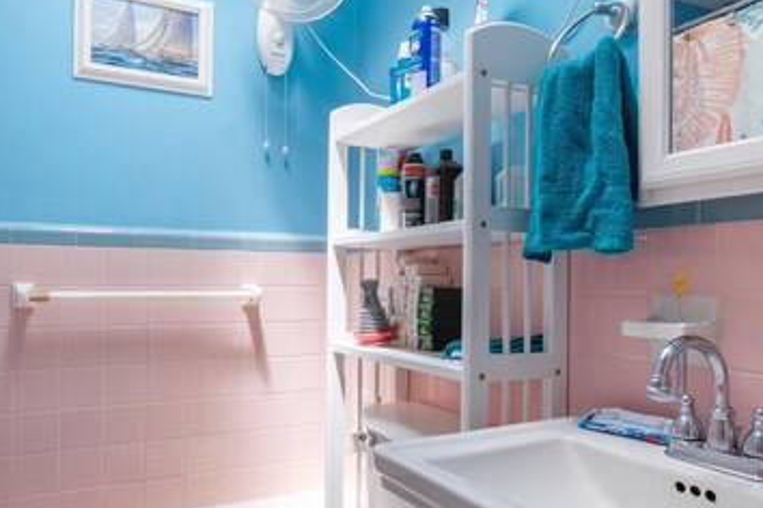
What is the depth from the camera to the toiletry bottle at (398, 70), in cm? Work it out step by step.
Edges: (401, 40), (398, 102)
Actual size across the line of sight ≈ 15.6 cm
Size in the image = √((401 - 398)² + (102 - 40)²) = 62 px
Focal length ≈ 580 px
Distance from the camera = focal length × actual size / size in the image = 580 × 15.6 / 62 = 145.9 cm
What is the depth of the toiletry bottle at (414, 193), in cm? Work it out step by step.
Edges: (413, 151), (413, 227)
Actual size across the line of sight ≈ 18.1 cm
Size in the image = 227 - 151 = 76 px
Distance from the camera = focal length × actual size / size in the image = 580 × 18.1 / 76 = 138.1 cm
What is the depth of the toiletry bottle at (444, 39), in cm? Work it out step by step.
Edges: (440, 6), (447, 77)
Actual size across the line of sight ≈ 17.7 cm
Size in the image = √((447 - 440)² + (77 - 6)²) = 71 px
Distance from the camera = focal length × actual size / size in the image = 580 × 17.7 / 71 = 144.6 cm
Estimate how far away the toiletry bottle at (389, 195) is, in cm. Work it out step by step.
Edges: (389, 150), (389, 231)
Actual size across the line of sight ≈ 20.7 cm
Size in the image = 231 - 150 = 81 px
Distance from the camera = focal length × actual size / size in the image = 580 × 20.7 / 81 = 148.2 cm
